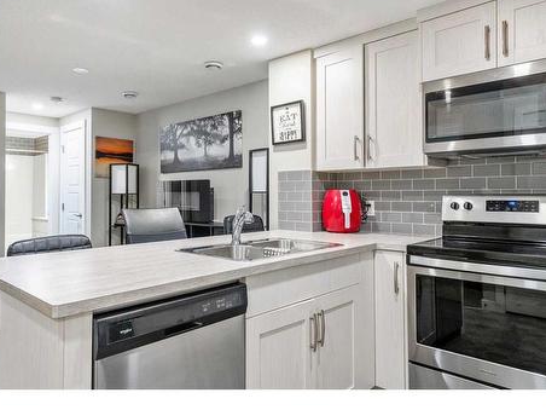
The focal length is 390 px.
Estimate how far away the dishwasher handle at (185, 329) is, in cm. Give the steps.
Edge pixels: (163, 334), (201, 323)
Physical size ≈ 13.0 cm
Size in the image = √((201 − 163)² + (334 − 323)²) = 40 px
Distance from the camera = focal length × physical size ÷ size in the image = 390 × 13.0 ÷ 40 = 126.8 cm
